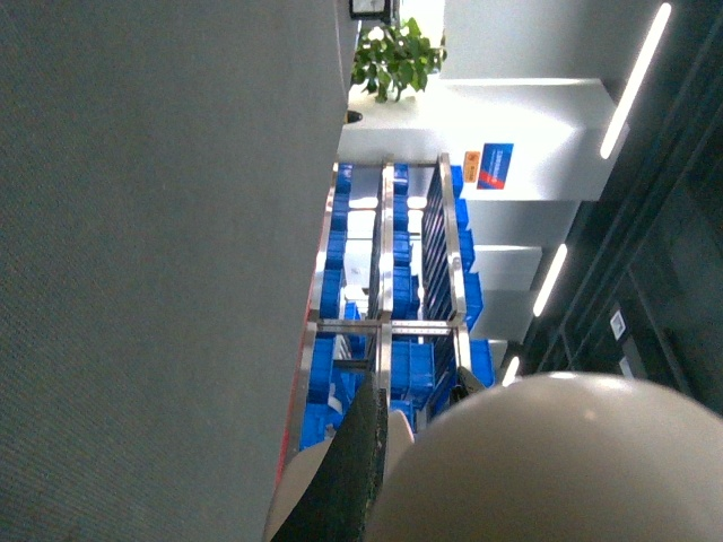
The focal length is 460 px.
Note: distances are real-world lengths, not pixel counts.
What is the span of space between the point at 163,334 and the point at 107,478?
3.70 inches

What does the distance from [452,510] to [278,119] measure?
0.63 meters

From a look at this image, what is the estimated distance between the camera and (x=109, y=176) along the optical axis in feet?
0.82

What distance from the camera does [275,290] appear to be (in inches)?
23.72

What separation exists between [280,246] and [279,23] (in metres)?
0.31

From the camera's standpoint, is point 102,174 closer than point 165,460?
Yes

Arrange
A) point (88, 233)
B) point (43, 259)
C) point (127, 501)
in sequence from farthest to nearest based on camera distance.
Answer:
point (127, 501)
point (88, 233)
point (43, 259)

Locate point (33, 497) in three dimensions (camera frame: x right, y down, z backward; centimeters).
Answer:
(-15.1, 9.7, -20.0)

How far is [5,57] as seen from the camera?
0.600 ft

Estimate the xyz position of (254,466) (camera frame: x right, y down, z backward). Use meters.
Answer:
(-0.135, 0.214, -0.514)

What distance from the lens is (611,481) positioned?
0.210ft

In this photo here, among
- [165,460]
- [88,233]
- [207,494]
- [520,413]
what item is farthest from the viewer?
[207,494]

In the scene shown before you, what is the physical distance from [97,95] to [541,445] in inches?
10.65

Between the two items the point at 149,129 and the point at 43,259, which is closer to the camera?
the point at 43,259

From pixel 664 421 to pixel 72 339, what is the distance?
247mm

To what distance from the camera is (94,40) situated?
0.770ft

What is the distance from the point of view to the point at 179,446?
1.090 ft

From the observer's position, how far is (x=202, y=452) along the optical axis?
37.2cm

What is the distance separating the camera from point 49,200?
8.12 inches

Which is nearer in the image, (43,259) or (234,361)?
(43,259)

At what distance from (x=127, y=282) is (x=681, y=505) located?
280 mm

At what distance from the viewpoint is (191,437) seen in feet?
1.15

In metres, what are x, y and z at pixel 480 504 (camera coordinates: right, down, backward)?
(0.016, 0.034, -0.067)
